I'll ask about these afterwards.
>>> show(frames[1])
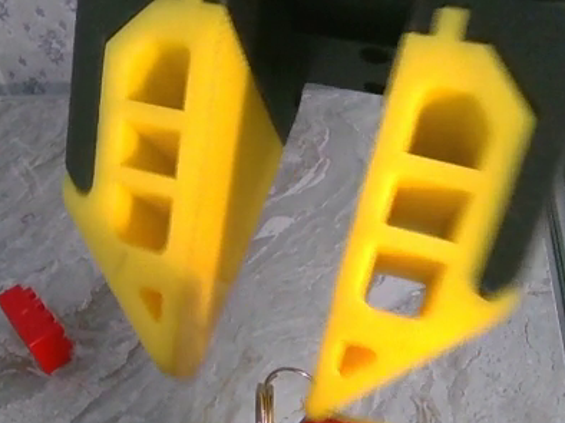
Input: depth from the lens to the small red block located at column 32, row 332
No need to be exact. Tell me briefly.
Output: Its depth is about 353 mm.
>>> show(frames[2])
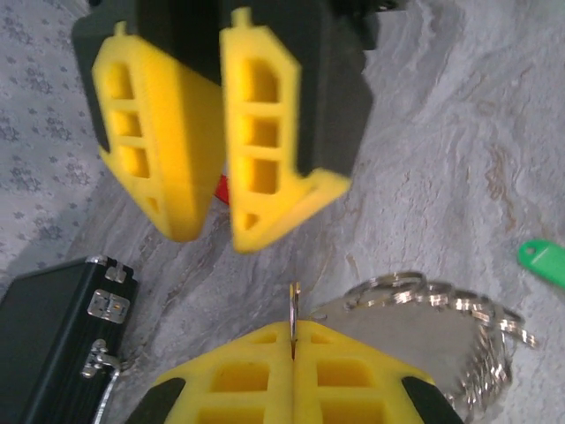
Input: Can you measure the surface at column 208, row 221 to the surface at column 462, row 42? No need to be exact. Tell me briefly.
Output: My estimate is 331 mm.
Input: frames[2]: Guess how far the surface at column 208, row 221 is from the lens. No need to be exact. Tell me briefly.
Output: It's 412 mm away.
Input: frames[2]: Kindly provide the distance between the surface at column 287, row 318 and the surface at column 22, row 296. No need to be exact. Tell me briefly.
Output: Roughly 349 mm.
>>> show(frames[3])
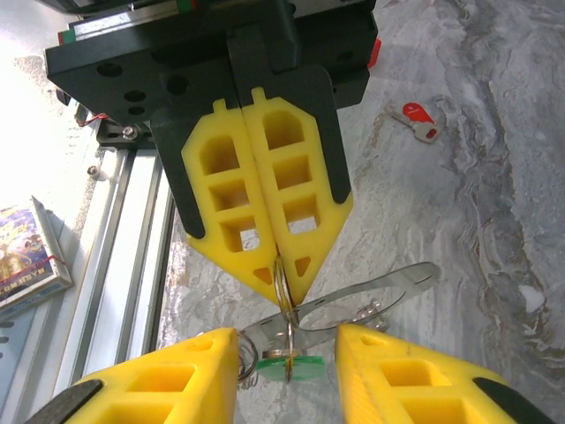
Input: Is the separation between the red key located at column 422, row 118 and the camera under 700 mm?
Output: Yes
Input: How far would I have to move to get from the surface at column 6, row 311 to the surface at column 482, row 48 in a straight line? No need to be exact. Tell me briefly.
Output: I get 551 mm.
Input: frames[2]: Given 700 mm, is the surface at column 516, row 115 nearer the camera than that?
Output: Yes
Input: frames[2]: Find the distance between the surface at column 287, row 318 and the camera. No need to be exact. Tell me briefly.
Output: The depth is 288 mm.
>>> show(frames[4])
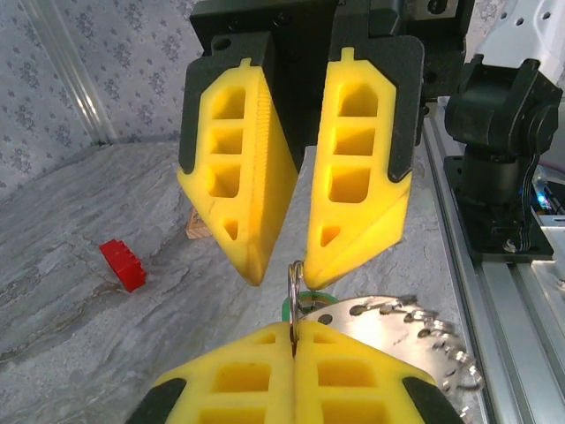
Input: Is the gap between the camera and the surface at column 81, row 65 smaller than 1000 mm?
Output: Yes
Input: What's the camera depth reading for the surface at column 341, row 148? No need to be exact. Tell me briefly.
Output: It's about 98 mm away.
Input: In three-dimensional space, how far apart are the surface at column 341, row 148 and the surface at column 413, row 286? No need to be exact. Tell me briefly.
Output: Close to 256 mm.
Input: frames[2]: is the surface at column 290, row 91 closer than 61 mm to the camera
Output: No
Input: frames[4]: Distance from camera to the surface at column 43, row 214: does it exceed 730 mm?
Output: No
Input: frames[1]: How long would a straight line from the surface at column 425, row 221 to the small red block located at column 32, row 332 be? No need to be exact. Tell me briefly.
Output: Roughly 331 mm.
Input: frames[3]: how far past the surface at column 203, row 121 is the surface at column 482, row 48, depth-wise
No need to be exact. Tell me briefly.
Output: It's 321 mm farther away.
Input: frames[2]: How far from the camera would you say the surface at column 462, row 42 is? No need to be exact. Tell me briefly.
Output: 344 mm from the camera.
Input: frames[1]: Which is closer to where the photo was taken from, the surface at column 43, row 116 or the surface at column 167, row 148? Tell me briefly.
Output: The surface at column 167, row 148 is closer.
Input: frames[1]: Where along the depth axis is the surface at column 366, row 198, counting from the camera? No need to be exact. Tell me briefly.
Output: I'd estimate 84 mm.
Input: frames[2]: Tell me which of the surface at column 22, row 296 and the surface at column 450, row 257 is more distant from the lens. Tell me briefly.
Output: The farther one is the surface at column 22, row 296.
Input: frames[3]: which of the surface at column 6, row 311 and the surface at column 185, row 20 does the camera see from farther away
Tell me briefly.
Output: Looks like the surface at column 6, row 311.
